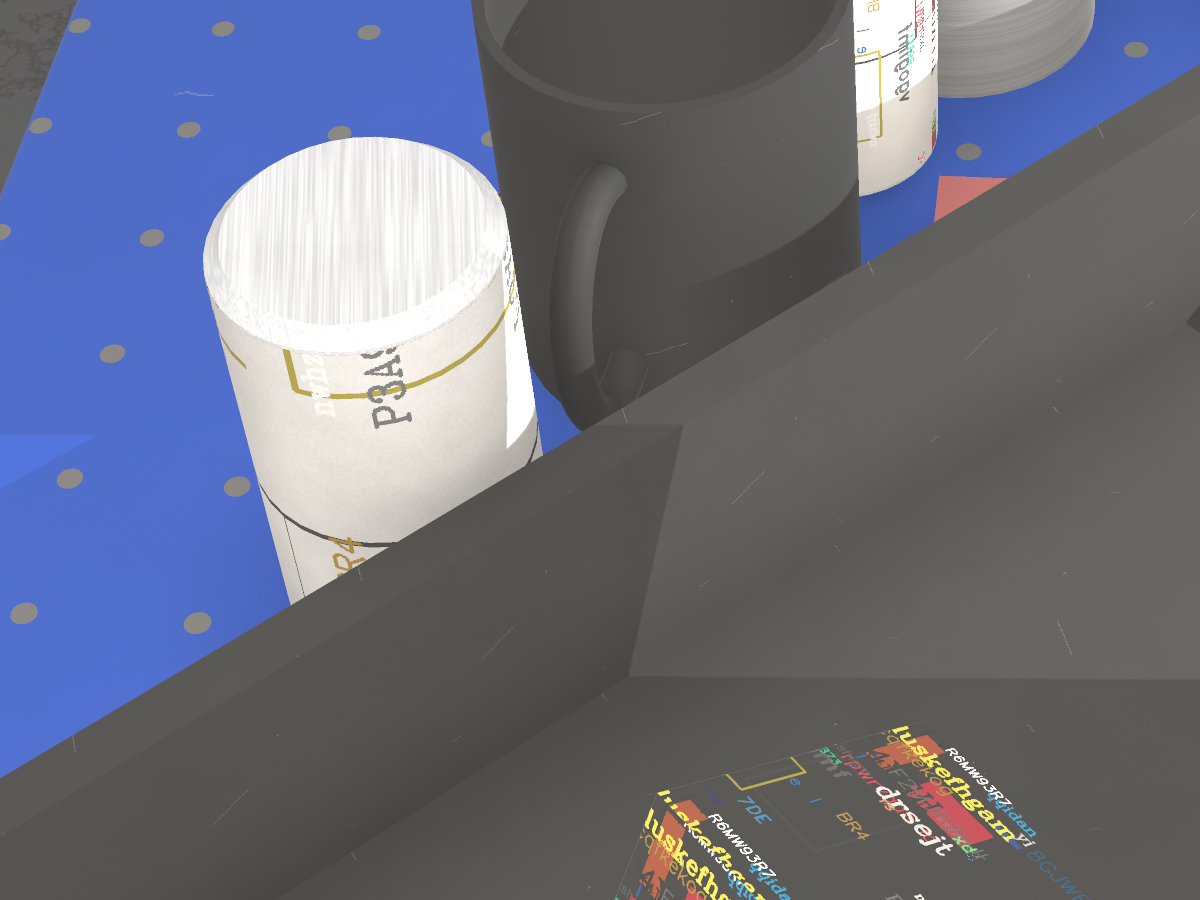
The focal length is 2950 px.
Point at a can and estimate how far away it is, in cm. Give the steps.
Pixel: (370, 345)
Edges: (327, 142), (428, 522)
Size in the image = √((428 - 327)² + (522 - 142)²) = 393 px
Actual size ≈ 8.7 cm
Depth = focal length · actual size / size in the image = 2950 · 8.7 / 393 = 65.3 cm
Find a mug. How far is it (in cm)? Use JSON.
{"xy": [666, 178], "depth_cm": 68.0}
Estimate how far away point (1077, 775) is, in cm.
66.5
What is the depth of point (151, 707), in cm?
60.9
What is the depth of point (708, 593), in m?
0.695
